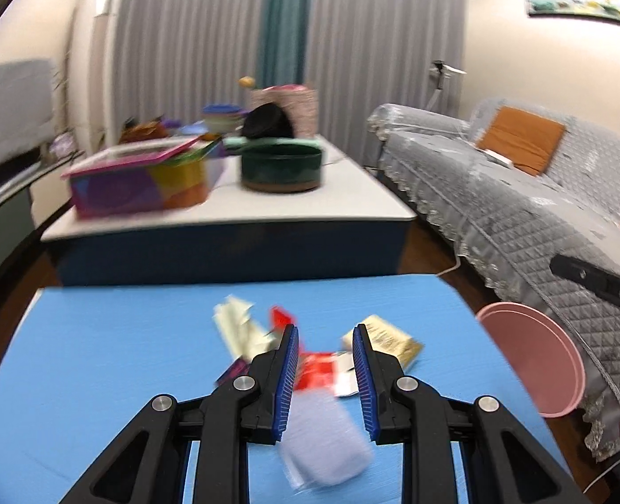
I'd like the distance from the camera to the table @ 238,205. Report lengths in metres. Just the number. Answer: 0.356
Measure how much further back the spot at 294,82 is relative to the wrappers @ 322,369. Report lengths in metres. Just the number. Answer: 1.462
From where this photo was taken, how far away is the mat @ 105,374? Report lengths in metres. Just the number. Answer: 0.218
